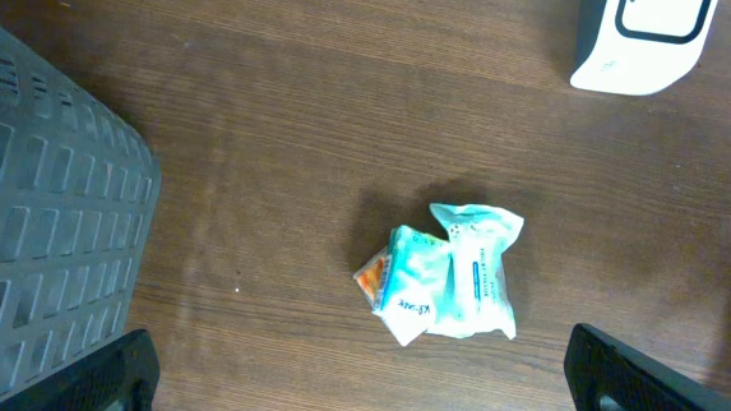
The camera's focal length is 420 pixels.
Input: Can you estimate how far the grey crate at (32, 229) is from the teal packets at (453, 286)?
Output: approx 28.6 centimeters
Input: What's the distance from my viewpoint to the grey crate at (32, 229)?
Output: It's 21.7 centimeters away.
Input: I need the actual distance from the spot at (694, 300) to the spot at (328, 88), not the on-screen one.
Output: Just about 40.6 centimeters.
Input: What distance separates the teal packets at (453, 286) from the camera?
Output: It's 34.5 centimeters away.
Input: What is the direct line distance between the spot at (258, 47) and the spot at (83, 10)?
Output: I get 17.6 centimeters.
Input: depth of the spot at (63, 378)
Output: About 7.1 centimeters from the camera.
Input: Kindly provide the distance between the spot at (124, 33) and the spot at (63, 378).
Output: Looks like 42.6 centimeters.
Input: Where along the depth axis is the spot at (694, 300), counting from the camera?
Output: 39.3 centimeters, roughly.
